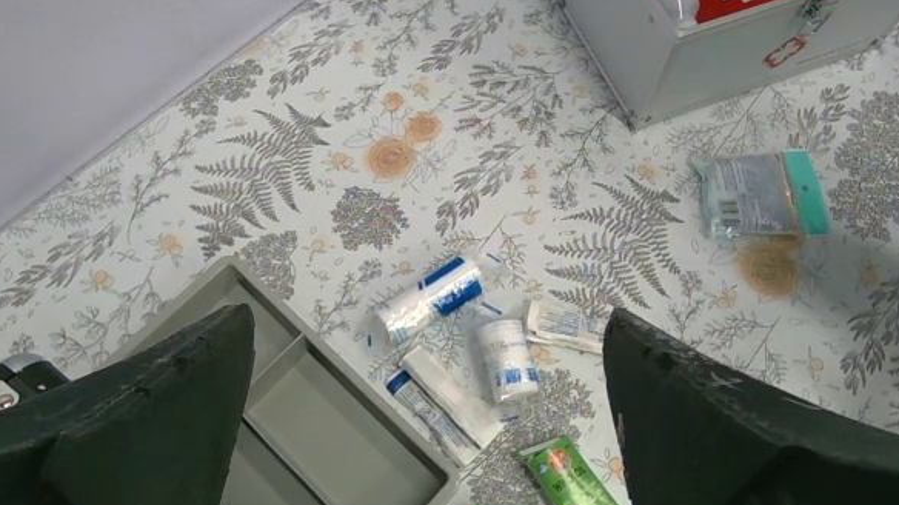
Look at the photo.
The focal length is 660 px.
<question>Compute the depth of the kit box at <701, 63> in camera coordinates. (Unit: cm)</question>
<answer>50.5 cm</answer>
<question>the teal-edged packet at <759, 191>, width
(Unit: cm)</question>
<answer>6.7 cm</answer>
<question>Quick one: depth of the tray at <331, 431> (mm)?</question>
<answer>467 mm</answer>
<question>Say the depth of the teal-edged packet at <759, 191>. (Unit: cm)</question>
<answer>52.5 cm</answer>
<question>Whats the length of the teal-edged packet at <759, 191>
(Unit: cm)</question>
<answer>10.4 cm</answer>
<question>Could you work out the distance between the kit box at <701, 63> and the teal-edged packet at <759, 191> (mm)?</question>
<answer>113 mm</answer>
